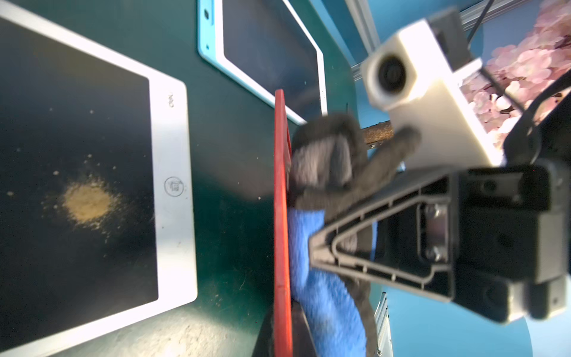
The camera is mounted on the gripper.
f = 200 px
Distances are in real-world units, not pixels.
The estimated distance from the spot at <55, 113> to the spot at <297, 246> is 13.4 cm.
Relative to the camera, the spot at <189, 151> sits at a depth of 15.4 cm.
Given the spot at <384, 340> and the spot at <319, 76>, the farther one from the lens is the spot at <384, 340>.
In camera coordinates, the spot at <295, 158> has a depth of 10.0 cm.
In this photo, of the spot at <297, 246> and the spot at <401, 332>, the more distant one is the spot at <401, 332>.
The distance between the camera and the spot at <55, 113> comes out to 9.8 cm.
